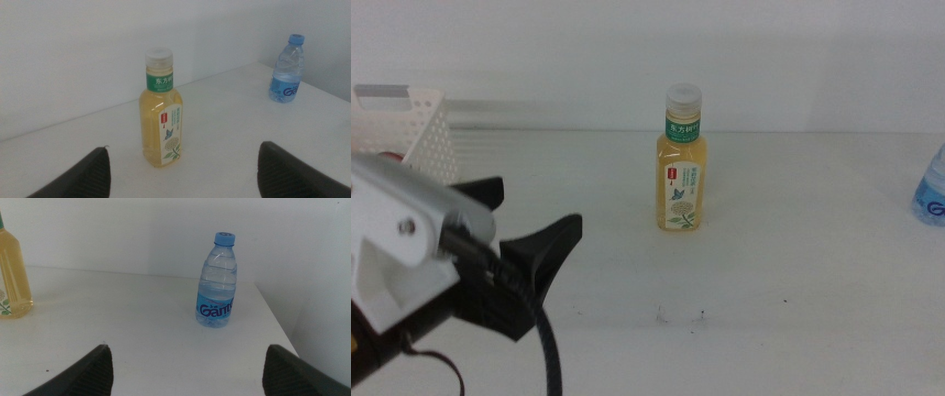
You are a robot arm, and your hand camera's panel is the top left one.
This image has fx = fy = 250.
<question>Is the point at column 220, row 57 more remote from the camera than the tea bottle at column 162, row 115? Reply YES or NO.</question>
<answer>YES</answer>
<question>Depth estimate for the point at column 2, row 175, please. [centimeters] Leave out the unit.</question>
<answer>42.1</answer>
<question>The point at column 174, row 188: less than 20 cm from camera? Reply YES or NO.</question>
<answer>NO</answer>
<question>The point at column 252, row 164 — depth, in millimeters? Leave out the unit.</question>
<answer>443</answer>
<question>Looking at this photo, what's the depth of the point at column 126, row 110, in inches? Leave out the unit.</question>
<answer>23.1</answer>
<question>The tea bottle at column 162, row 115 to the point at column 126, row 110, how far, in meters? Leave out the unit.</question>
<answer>0.232</answer>
